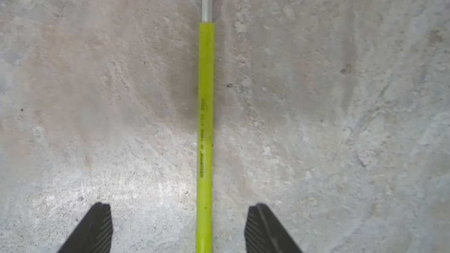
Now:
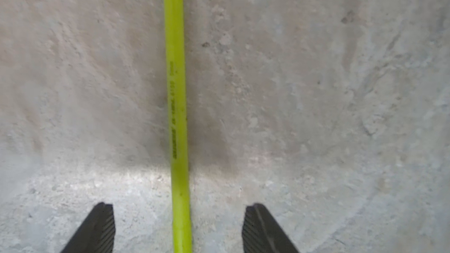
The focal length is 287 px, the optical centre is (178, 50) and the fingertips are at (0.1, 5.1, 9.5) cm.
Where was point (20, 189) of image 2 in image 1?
[70, 196]
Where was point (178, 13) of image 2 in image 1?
[210, 60]
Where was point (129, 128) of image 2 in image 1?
[163, 150]
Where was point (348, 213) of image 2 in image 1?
[345, 232]
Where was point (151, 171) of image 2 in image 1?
[179, 187]
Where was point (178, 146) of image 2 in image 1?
[205, 167]
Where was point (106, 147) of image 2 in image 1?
[144, 165]
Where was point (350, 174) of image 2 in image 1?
[347, 198]
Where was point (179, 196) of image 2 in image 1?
[203, 209]
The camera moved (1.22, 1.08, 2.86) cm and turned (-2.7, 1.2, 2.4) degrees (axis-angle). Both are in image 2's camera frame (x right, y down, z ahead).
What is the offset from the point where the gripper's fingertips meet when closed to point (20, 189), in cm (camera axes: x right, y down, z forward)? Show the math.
Match in image 1: (70, 196)
Lens distortion: small
Without the rotation = (70, 196) rotated by (2.7, -1.2, -2.4) degrees = (72, 185)
Parallax in x = 72 - 20 = 52 px
Pixels from centre = 72 - 178 = -106 px
Depth = (focal length × move right - pixels from centre × move ahead) / parallax = (287 × 1.22 - (-106) × 2.86) / 52 = (350.14 - (-303.16)) / 52 = 653.3 / 52 = 12.6 cm
Right of the camera ≈ -7.0 cm
Down from the camera ≈ 5.7 cm
Offset = (right, down, depth) - fingertips = (-7.0, 5.7, 12.6) - (0.1, 5.1, 9.5) = (-7.1, 0.6, 3.1) cm
Would the fingertips close on that exact spot? no
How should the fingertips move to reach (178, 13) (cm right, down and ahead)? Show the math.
Match in image 1: (210, 60)
Lens distortion: small
Without the rotation = (210, 60) rotated by (2.7, -1.2, -2.4) degrees = (204, 45)
Parallax in y = 45 - 13 = 32 px
Pixels from centre = 45 - 50 = -5 px
Depth = (focal length × move down - pixels from centre × move ahead) / parallax = (287 × 1.08 - (-5) × 2.86) / 32 = (309.96 - (-14.3)) / 32 = 324.26 / 32 = 10.1 cm
Right of the camera = (x - centre x) × depth / focal length = (178 - 178) × 10.1 / 287 = 0.0 cm
Down from the camera = (y - centre y) × depth / focal length = (13 - 50) × 10.1 / 287 = -1.3 cm
Offset = (right, down, depth) - fingertips = (0.0, -1.3, 10.1) - (0.1, 5.1, 9.5) = (-0.1, -6.4, 0.6) cm
Would the fingertips close on that exact spot? no
